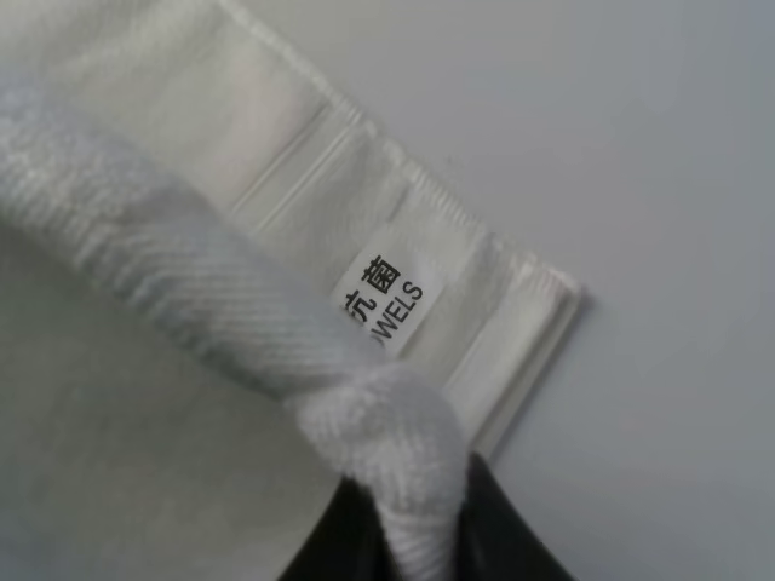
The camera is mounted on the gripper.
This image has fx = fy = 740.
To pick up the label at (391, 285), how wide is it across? 1.2 inches
